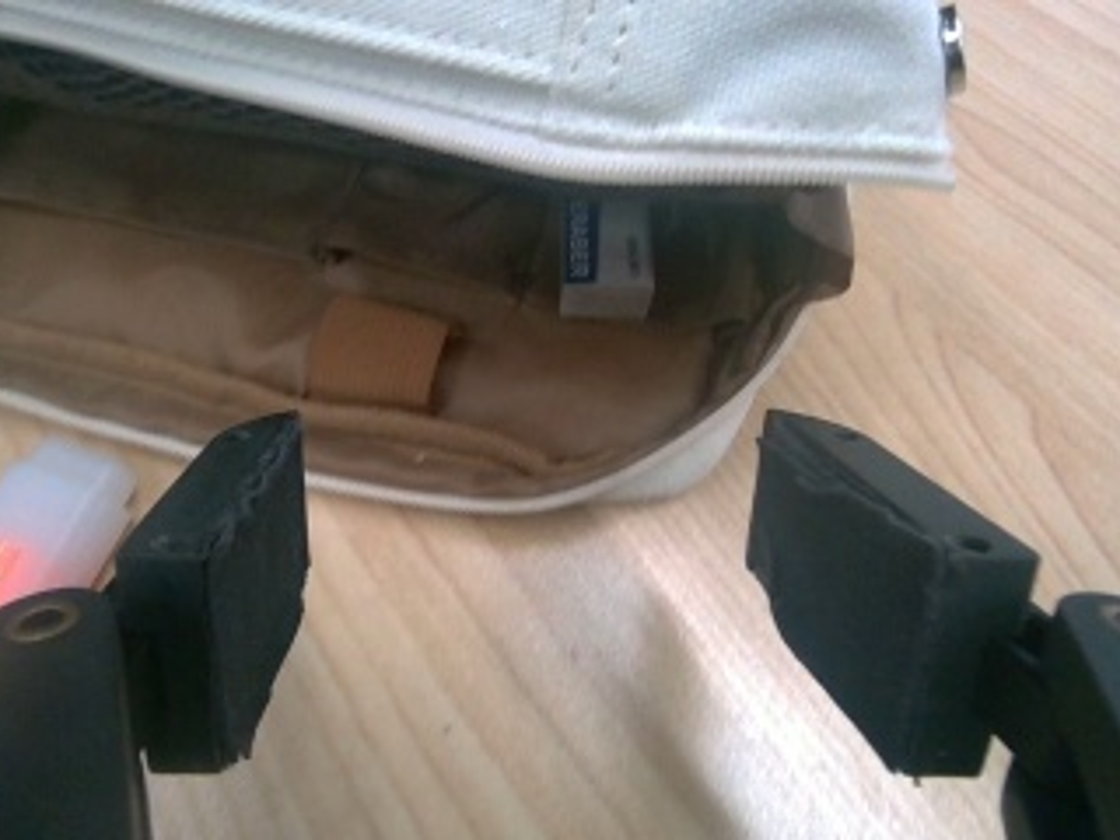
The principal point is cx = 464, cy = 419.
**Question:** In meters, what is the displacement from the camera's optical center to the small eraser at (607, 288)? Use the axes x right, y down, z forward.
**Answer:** (0.029, -0.026, 0.152)

